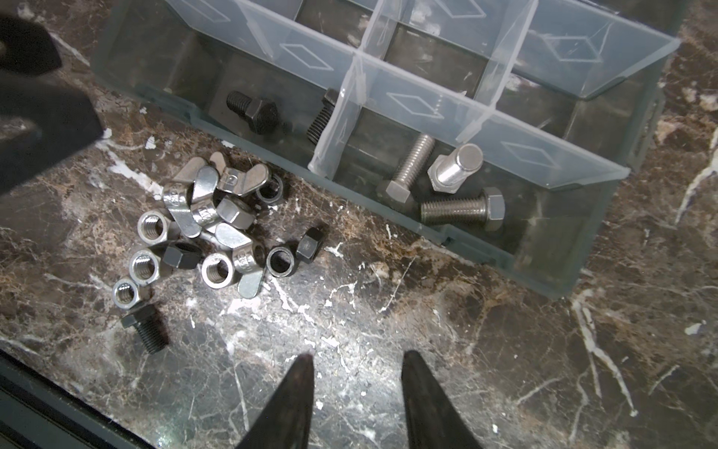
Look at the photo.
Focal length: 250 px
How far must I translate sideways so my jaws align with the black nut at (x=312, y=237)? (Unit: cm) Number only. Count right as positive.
-2.8
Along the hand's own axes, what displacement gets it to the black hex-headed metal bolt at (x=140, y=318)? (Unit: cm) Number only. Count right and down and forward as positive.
(-15.3, 5.0, 7.2)
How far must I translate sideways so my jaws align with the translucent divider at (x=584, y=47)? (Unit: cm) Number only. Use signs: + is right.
13.1
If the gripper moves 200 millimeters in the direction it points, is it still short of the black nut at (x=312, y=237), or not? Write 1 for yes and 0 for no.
0
